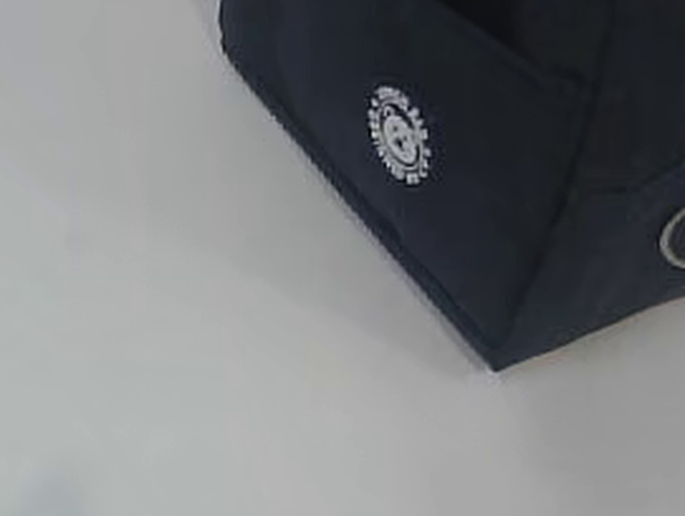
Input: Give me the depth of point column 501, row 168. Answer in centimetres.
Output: It's roughly 40.2 centimetres from the lens.
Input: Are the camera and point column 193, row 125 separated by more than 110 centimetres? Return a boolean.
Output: False
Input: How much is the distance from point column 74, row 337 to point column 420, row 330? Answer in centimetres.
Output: I'd say 12.9 centimetres.
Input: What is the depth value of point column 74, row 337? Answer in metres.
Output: Its depth is about 0.455 metres.
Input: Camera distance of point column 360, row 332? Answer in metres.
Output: 0.463 metres, roughly.
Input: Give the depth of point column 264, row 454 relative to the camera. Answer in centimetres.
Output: About 42.6 centimetres from the camera.
